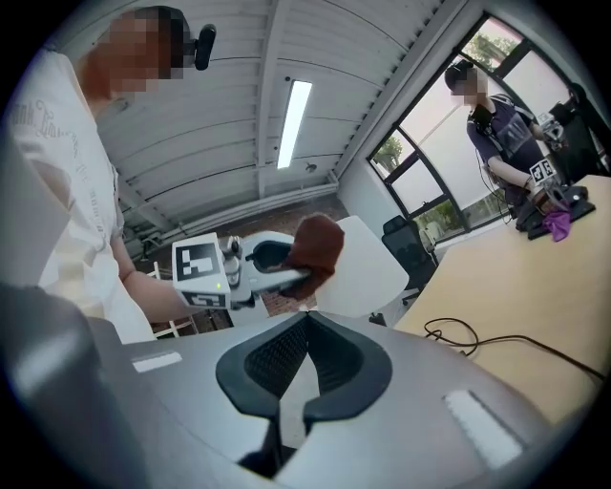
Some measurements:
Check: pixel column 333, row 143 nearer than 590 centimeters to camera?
Yes

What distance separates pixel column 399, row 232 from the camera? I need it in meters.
1.73 meters, roughly.

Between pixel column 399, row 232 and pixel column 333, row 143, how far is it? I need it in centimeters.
201 centimeters or so.

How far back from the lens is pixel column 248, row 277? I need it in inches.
Estimated at 8 inches.

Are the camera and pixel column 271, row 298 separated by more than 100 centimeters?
Yes

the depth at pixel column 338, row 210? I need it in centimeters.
It's roughly 350 centimeters from the lens.

